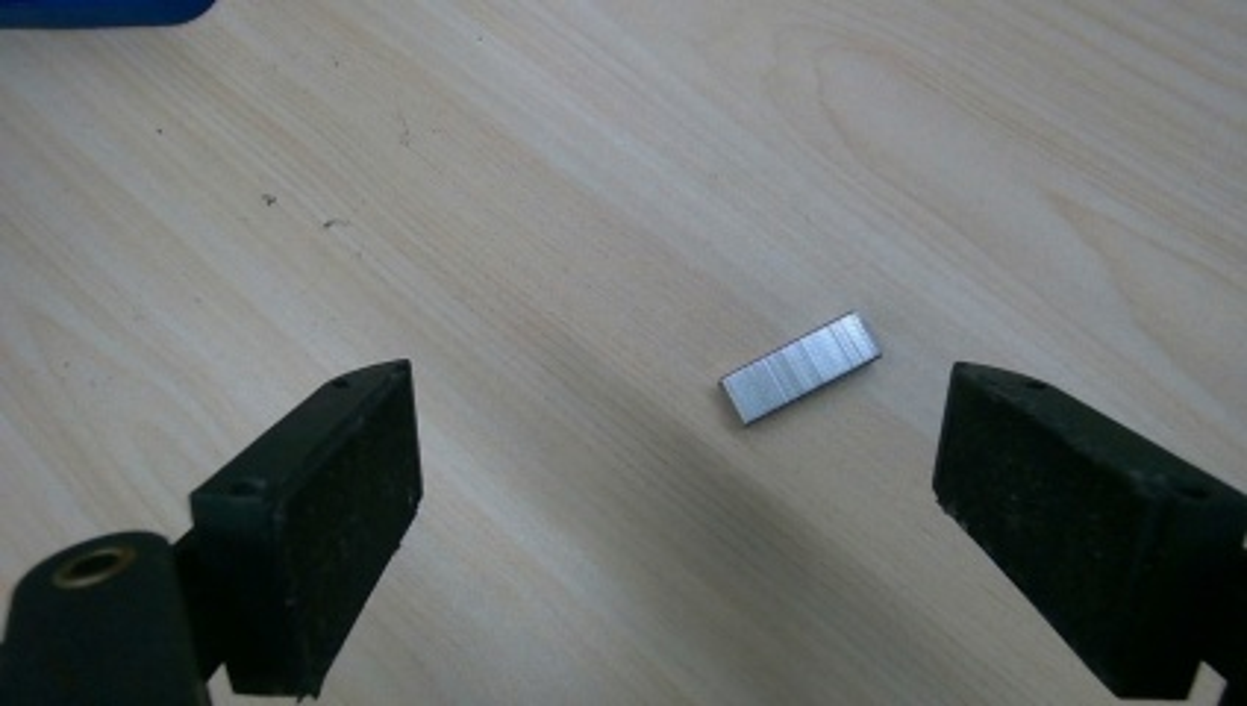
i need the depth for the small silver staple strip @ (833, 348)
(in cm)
14.9 centimetres

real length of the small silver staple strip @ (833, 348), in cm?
3.5 centimetres

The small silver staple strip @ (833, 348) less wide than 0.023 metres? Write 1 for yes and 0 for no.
1

